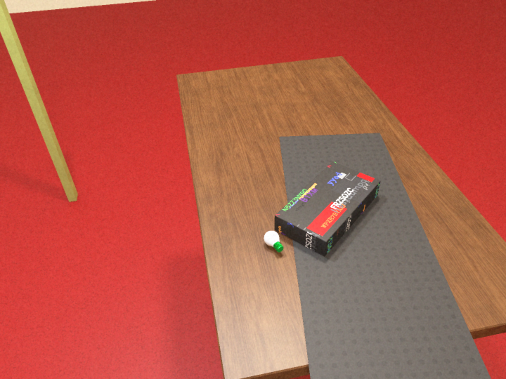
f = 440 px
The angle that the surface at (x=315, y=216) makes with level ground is 0 deg.
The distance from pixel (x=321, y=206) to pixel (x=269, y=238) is 11.6 cm.
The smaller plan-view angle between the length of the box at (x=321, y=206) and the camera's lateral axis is 52 deg.
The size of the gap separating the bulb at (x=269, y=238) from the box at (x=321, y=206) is 1.6 cm.
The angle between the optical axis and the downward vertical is 50 deg.
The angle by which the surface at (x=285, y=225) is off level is 89 deg.
